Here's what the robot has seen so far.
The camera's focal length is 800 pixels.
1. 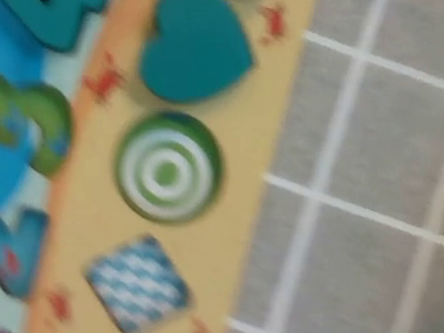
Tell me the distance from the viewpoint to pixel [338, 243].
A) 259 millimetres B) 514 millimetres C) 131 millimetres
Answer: A
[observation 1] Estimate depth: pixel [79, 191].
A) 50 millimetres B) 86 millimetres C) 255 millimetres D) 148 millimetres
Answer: C
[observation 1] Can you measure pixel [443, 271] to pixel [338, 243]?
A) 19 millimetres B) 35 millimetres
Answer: B
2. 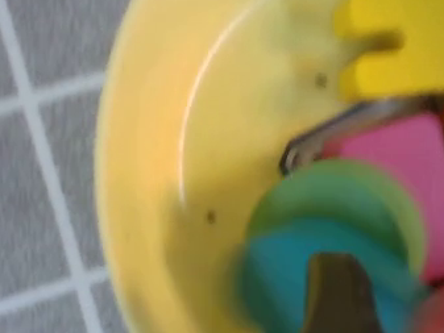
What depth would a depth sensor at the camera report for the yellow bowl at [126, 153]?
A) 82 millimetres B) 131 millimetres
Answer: B
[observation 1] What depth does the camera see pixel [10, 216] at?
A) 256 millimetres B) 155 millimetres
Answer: A
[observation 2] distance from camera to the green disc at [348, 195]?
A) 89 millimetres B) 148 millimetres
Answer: B
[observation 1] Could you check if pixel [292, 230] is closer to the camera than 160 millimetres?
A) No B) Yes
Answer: A
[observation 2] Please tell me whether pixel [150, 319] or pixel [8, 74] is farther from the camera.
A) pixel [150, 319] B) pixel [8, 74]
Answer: B
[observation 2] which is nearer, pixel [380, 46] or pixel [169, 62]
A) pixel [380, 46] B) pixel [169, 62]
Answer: B
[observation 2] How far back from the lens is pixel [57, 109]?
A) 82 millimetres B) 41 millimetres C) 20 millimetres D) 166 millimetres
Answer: D
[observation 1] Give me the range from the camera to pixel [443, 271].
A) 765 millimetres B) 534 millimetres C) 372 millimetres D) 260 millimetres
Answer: D
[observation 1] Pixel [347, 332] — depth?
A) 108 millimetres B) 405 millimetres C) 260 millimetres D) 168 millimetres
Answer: C
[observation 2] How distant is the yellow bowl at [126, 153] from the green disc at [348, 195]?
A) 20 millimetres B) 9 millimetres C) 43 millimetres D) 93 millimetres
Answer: C
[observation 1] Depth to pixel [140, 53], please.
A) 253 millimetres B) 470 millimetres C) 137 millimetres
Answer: A
